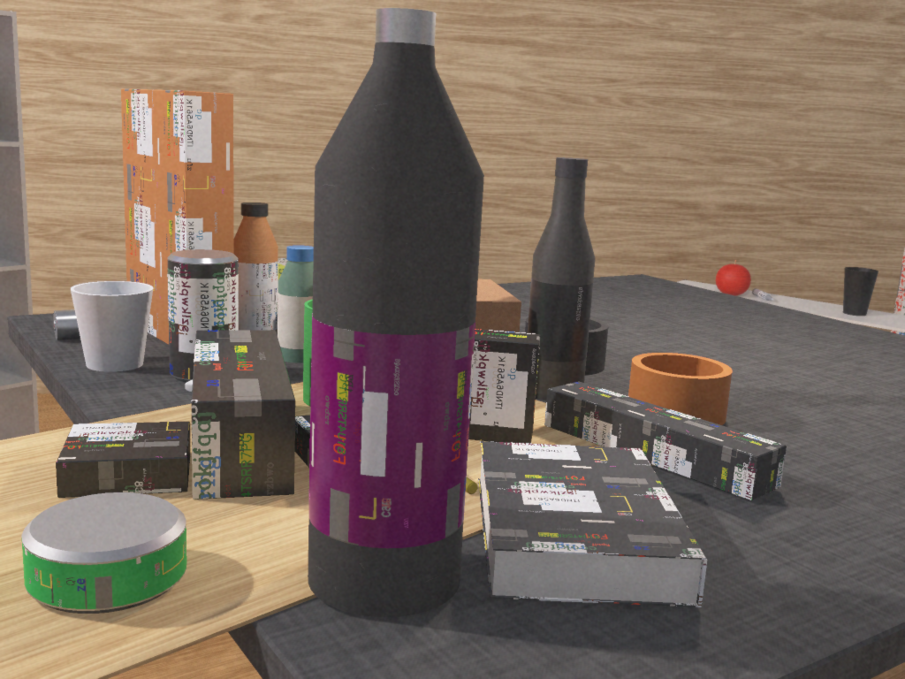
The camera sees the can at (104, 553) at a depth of 0.475 meters.
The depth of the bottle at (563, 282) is 0.871 meters.
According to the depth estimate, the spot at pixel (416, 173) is 0.441 meters from the camera.
